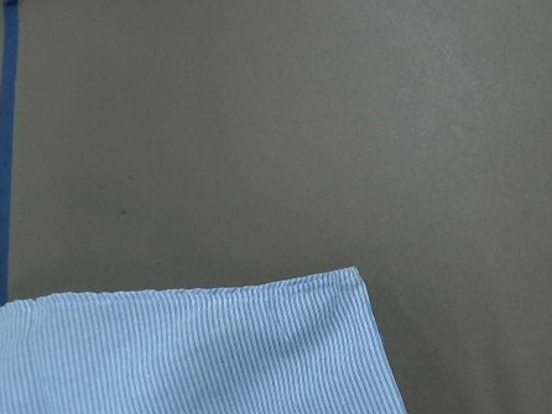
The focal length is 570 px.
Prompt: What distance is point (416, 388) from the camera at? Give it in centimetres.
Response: About 28 cm

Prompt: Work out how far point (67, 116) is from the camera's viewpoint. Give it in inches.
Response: About 14 in

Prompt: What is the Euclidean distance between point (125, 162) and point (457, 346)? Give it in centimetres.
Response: About 21 cm

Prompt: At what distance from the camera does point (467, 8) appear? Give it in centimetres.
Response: About 33 cm

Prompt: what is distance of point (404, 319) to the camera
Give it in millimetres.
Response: About 286 mm

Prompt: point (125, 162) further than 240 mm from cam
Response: Yes

